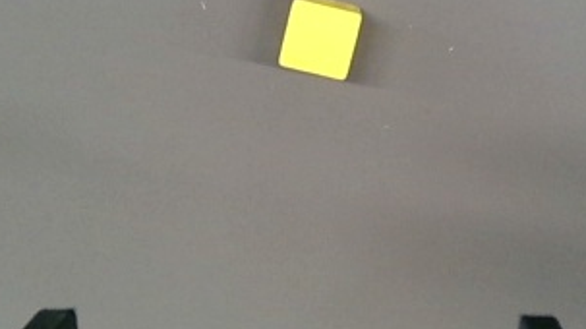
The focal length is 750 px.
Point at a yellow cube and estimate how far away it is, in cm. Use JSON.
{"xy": [322, 28], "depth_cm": 53.0}
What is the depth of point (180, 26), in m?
0.58
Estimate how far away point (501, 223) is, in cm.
61.1
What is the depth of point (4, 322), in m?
0.62
